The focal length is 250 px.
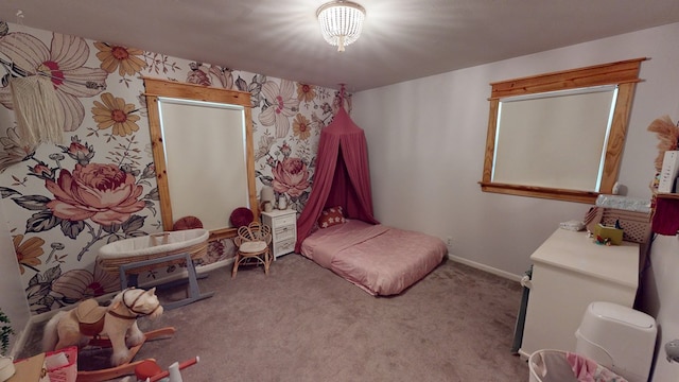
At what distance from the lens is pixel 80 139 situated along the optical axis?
221cm

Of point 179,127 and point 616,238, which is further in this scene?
point 179,127

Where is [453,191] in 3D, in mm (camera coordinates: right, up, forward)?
(1453, -7, 3195)

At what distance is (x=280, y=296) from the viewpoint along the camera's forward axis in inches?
98.6

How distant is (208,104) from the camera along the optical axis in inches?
112

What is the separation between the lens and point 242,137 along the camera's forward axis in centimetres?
315

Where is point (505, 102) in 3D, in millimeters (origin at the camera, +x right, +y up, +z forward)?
(1779, 949, 2688)

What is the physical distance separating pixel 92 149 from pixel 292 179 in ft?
7.00

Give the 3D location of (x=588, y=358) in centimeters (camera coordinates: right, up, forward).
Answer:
(127, -86, 129)

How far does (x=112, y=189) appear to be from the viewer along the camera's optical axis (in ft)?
7.82

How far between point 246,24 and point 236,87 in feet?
4.28

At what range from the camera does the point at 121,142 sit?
2400 millimetres

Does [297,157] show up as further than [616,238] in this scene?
Yes

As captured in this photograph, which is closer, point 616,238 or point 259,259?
point 616,238

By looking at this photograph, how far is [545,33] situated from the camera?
1995 mm

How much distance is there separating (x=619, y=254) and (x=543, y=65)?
1.78 metres

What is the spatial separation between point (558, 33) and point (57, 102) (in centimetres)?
397

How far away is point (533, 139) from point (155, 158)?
3.88 m

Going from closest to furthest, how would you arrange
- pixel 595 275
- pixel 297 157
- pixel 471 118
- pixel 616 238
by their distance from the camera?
pixel 595 275, pixel 616 238, pixel 471 118, pixel 297 157

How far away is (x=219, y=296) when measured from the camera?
2.50m

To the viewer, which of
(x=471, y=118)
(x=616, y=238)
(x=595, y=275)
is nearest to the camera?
(x=595, y=275)

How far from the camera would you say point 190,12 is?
66.3 inches

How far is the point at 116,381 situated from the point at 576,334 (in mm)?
2785
